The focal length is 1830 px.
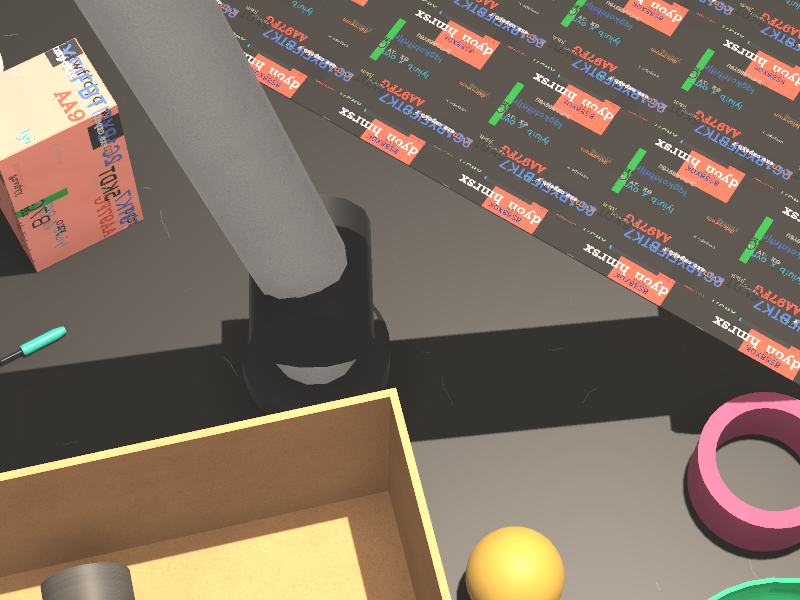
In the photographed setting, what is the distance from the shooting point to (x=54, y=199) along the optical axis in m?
1.299

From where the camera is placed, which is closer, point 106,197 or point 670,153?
point 106,197

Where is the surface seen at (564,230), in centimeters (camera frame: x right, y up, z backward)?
(20.2, 8.5, -224.6)

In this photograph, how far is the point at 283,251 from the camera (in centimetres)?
111.5

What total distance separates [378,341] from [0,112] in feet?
1.006

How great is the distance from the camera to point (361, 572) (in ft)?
4.148

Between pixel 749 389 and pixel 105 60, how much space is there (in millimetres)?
563

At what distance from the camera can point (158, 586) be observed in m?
1.258

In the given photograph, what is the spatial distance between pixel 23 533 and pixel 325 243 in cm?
28.0

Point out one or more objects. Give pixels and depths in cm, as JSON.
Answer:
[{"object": "plug", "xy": [36, 343], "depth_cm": 133.4}]

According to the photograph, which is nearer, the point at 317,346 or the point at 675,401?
the point at 317,346

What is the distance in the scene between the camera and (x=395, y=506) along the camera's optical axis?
126.2cm

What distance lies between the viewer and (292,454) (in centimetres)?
118.8

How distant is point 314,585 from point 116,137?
340mm

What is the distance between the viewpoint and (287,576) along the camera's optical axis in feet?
4.142

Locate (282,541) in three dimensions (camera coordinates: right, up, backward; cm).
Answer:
(-8.2, -16.8, -127.4)

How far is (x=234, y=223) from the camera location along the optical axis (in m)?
1.081
